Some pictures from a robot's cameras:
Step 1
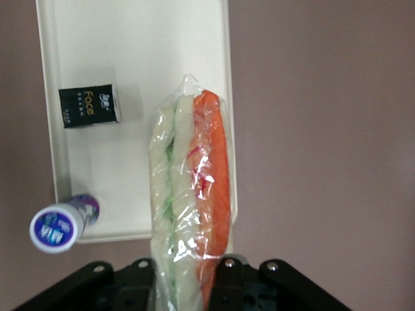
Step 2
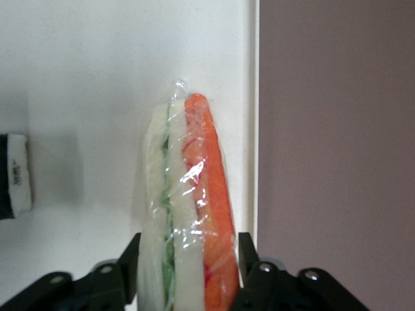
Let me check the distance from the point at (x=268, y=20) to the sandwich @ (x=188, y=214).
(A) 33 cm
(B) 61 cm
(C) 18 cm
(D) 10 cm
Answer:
C
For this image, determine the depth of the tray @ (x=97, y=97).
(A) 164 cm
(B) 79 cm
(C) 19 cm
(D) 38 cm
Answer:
C
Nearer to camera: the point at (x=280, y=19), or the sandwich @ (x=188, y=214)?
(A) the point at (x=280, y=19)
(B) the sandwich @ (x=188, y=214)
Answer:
B
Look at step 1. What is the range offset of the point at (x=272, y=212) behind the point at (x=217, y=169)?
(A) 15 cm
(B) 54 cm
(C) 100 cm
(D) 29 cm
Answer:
D
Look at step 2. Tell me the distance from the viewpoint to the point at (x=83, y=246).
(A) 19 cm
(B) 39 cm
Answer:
A
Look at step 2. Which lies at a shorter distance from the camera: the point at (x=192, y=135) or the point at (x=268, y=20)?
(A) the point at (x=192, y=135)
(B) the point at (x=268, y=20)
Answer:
A
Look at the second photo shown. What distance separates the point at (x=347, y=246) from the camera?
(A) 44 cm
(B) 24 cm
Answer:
B
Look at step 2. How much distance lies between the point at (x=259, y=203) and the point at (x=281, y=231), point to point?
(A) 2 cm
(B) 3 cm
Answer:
B
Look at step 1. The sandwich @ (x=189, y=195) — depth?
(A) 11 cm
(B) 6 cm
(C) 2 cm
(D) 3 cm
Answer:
A
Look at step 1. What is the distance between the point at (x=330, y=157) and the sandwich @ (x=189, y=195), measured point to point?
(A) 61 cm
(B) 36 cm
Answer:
B
